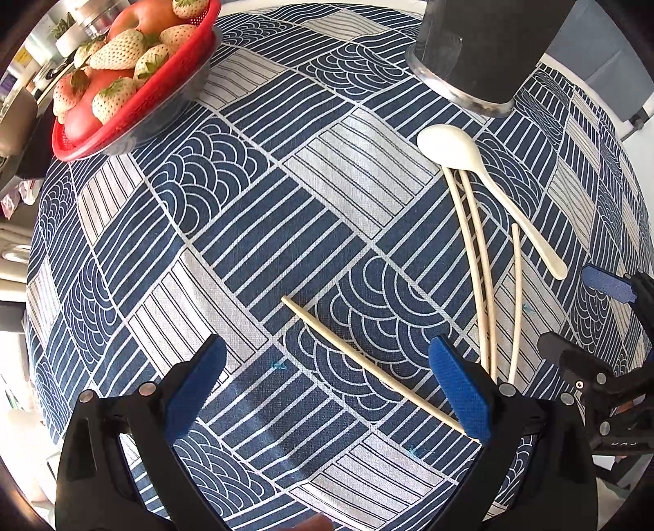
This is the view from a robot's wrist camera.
Q: Depth to the spot at pixel x=338, y=169, please. Reply in plain English.
A: Close to 144 millimeters.
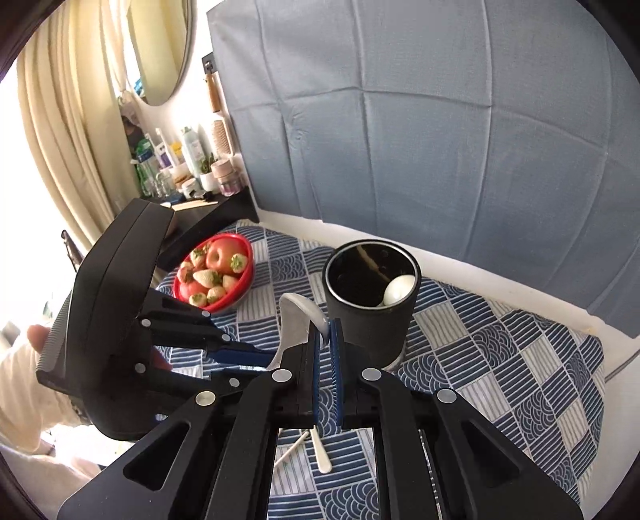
Q: Depth to the spot at pixel x=314, y=384, please. Reply in plain English.
A: Close to 77 millimeters.
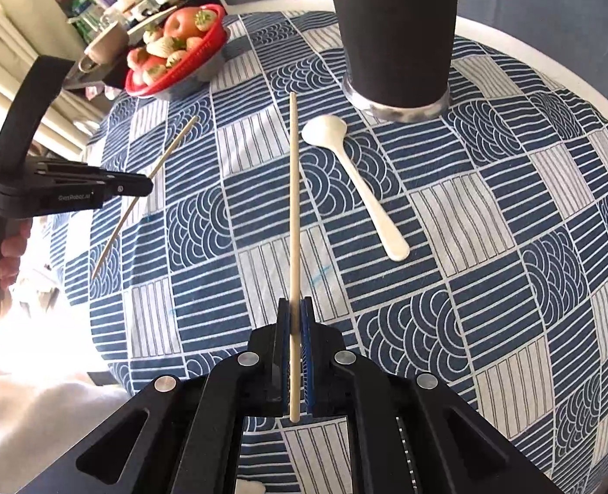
Q: Depth to the spot at pixel x=467, y=126, please. Reply in plain English.
A: Close to 201 millimeters.
